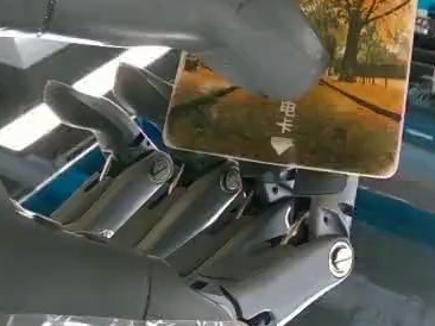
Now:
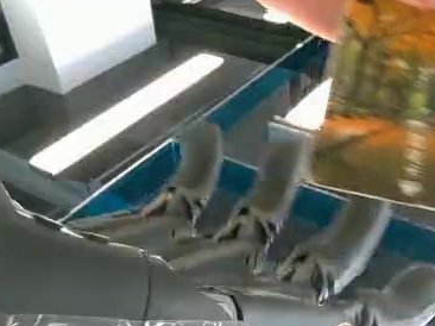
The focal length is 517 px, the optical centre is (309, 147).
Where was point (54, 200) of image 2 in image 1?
[18, 178]
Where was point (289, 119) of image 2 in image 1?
hidden
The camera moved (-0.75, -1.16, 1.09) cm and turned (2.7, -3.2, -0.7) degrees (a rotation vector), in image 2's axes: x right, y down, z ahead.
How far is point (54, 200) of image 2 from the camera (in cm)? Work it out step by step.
In image 1: (18, 178)
Lens distortion: small
With the camera's turn undone = (18, 178) rotated by (-2.7, 3.2, 0.7) degrees = (53, 198)
Disparity in y = 198 − 200 = -2 px, too small to triangulate
Depth ≈ 272.5 cm
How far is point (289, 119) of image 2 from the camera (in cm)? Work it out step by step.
In image 1: hidden, so can't triangulate
Depth ≈ 305.5 cm
